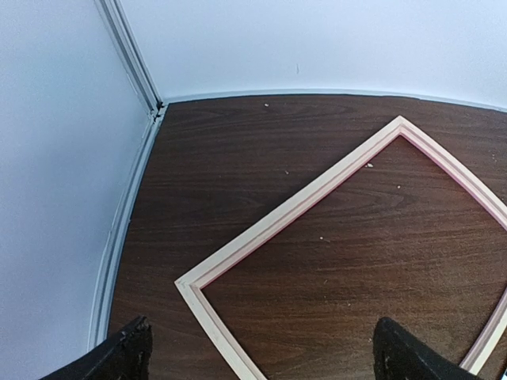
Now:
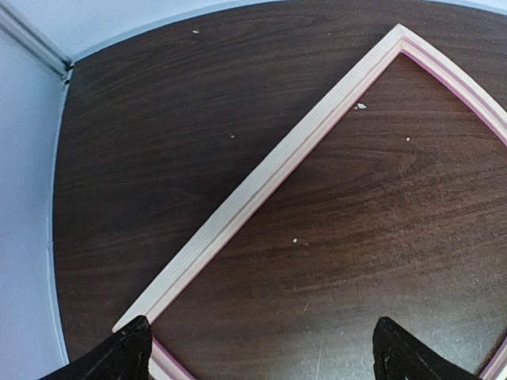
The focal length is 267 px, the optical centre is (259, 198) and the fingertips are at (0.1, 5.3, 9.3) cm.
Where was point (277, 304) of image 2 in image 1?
[305, 277]
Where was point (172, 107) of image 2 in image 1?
[247, 149]
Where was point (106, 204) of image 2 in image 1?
[187, 200]
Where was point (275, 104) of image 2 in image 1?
[316, 157]
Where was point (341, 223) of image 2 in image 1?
[351, 231]
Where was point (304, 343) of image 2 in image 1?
[322, 308]
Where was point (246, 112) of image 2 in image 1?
[298, 160]
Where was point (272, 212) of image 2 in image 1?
[308, 219]
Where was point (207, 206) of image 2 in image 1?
[265, 210]
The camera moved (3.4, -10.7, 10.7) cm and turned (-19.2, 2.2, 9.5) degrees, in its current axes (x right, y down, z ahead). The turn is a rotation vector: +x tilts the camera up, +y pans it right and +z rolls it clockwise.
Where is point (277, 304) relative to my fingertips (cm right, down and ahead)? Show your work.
In image 1: (305, 277)
Lens distortion: small
Corrected for the turn = (305, 277) rotated by (19.2, -2.2, -9.5) degrees = (298, 178)
Parallax in y = 178 - 304 = -126 px
Pixels from centre = 178 - 198 = -20 px
Depth = (focal length * move down - pixels from centre * move ahead) / parallax = (267 * (-10.7) - (-20) * 10.7) / (-126) = (-2856.9 - (-214)) / (-126) = -2642.9 / (-126) = 21.0 cm
Right of the camera ~ 1.5 cm
Down from the camera ~ 8.8 cm
From the fingertips = (right, down, depth) - fingertips = (1.5, 8.8, 21.0) - (0.1, 5.3, 9.3) = (1.4, 3.5, 11.7) cm
Between the fingers? no
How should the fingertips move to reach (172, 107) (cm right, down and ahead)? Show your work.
In image 1: (247, 149)
Lens distortion: too large to triangulate
Estimated depth ~ 25.7 cm
Right of the camera ~ -9.1 cm
Down from the camera ~ -9.5 cm
From the fingertips = (right, down, depth) - fingertips = (-9.1, -9.5, 25.7) - (0.1, 5.3, 9.3) = (-9.2, -14.8, 16.4) cm
Between the fingers? no
